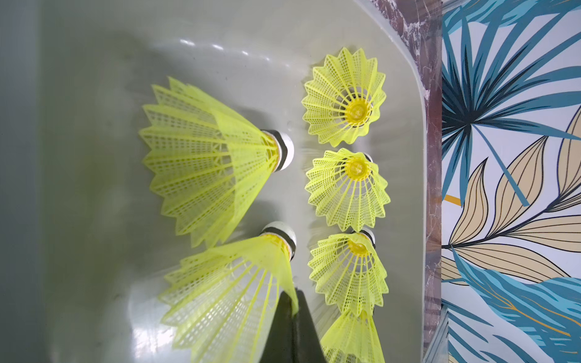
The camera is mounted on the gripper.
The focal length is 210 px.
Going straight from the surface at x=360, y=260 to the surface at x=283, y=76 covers 0.165 metres.
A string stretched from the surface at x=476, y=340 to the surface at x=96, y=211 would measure 0.812 metres.
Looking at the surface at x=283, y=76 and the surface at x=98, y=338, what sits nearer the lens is the surface at x=98, y=338.
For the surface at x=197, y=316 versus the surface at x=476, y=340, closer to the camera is the surface at x=197, y=316.
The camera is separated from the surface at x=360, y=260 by 0.196 metres.
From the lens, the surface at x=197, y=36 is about 0.106 metres away.
